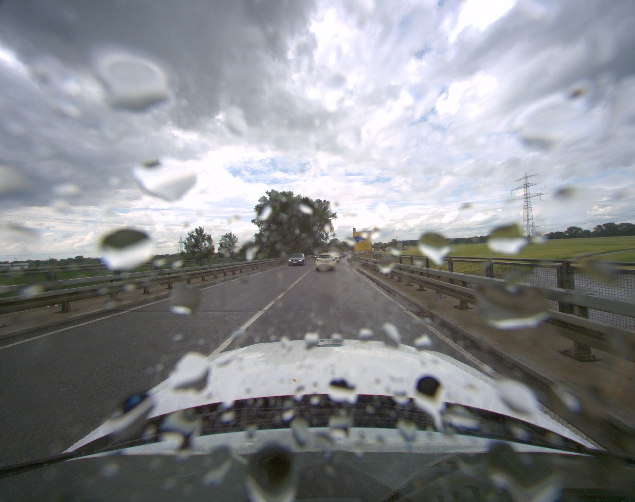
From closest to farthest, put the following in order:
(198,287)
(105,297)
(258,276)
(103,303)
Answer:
(103,303), (105,297), (198,287), (258,276)

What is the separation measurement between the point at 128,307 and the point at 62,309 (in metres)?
1.56

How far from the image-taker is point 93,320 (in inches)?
224

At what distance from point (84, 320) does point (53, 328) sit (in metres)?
0.62

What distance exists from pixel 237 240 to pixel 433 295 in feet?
203

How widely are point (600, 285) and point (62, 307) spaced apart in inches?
479

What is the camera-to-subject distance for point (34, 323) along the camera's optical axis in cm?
518

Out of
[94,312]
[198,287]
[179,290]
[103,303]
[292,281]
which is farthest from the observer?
[292,281]

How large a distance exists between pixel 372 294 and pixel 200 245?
152ft

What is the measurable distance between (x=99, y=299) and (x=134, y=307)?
2168 mm

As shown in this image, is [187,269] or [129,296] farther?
[187,269]

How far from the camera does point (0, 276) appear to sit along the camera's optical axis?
18.8ft

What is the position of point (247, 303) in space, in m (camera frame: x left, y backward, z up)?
(2.29, -7.34, -1.65)

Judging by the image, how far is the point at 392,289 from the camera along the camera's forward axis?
9427 millimetres

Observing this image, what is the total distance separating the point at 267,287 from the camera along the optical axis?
10574 mm

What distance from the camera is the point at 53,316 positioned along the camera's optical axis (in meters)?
5.83

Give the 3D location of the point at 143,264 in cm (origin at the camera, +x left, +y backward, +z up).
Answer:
(764, -1017, -61)

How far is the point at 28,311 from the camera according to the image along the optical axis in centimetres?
627

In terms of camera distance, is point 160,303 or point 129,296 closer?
point 160,303

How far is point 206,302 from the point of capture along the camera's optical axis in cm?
741

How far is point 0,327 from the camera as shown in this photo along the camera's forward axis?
4807 millimetres

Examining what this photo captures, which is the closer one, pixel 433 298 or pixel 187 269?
pixel 433 298

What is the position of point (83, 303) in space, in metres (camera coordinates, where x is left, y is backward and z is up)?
(7.23, -7.20, -1.62)
